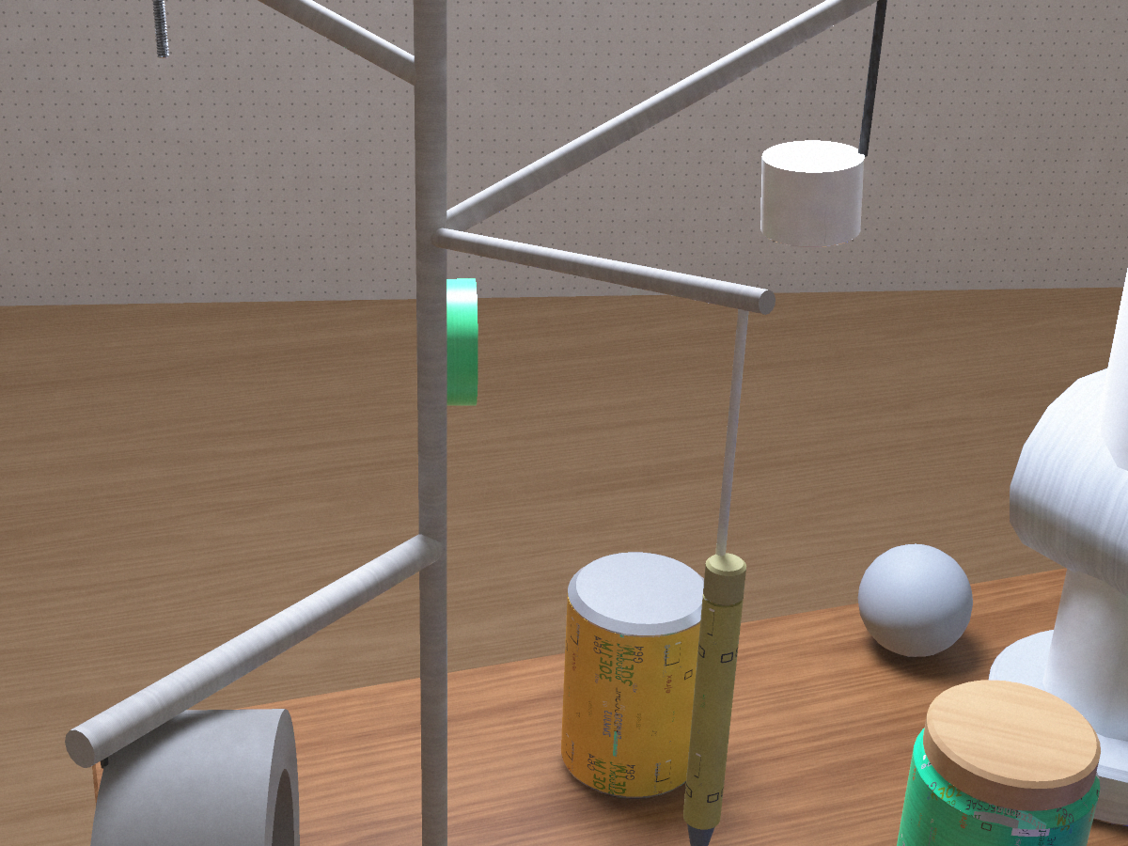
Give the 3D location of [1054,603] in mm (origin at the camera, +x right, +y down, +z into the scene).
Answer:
(312, 115, 989)

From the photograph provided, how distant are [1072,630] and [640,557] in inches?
8.98

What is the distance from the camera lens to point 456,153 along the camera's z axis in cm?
312.3

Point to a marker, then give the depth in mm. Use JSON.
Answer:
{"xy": [713, 695], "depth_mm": 466}

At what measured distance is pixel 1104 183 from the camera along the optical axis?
3.33 meters

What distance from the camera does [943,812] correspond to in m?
0.63

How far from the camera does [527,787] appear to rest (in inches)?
32.12

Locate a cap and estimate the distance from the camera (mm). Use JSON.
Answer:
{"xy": [811, 193], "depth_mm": 565}

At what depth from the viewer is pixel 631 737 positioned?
2.582 ft

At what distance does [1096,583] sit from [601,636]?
0.25 m

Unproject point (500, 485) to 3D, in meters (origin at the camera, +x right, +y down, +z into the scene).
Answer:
(-0.105, 0.103, 2.568)

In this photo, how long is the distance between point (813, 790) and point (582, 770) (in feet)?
0.41

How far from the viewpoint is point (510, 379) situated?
2928 millimetres

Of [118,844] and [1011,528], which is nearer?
[118,844]

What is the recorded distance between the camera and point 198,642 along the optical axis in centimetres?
215.0

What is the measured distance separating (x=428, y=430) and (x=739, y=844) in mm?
339

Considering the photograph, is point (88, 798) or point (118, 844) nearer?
point (118, 844)

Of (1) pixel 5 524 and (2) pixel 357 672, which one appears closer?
(2) pixel 357 672

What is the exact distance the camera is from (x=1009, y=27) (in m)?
3.15
